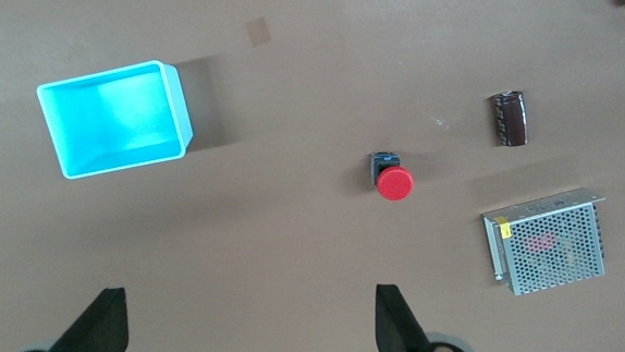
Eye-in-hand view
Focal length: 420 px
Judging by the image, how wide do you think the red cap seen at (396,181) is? approximately 3.9 centimetres
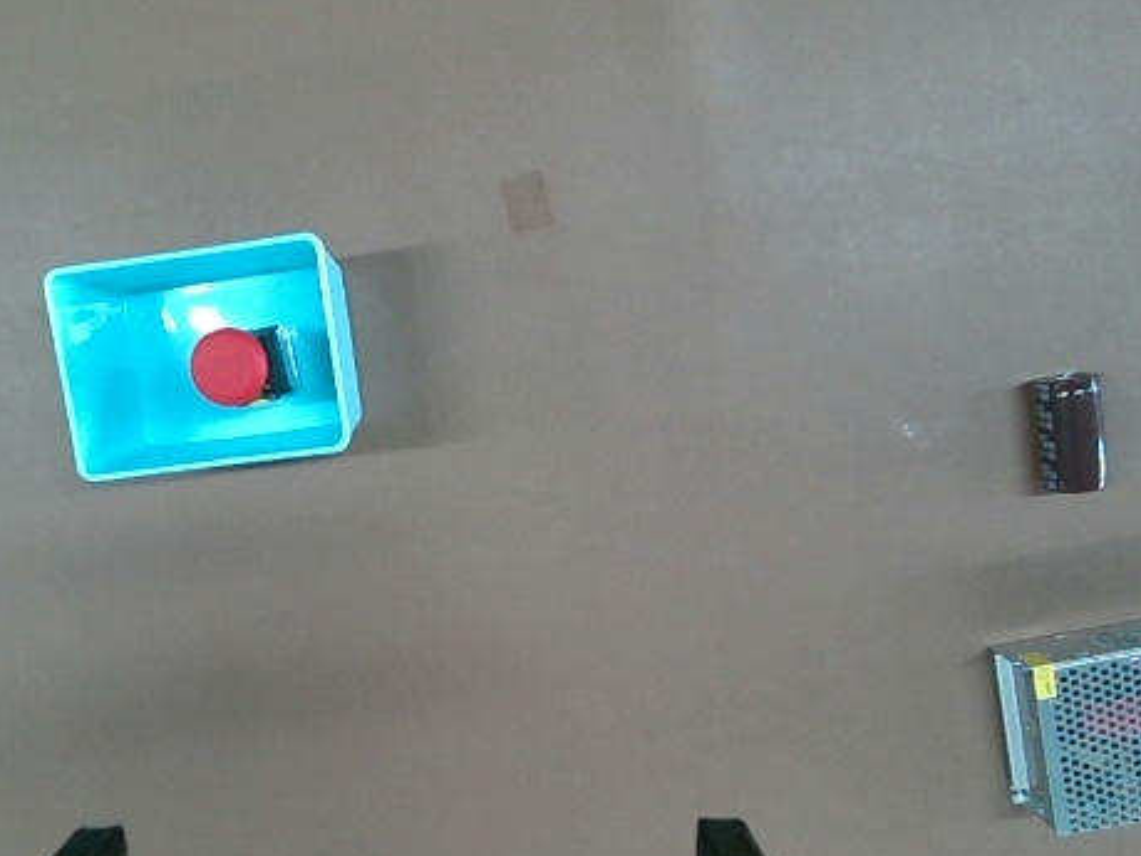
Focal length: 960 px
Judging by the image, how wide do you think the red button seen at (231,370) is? approximately 3.9 centimetres
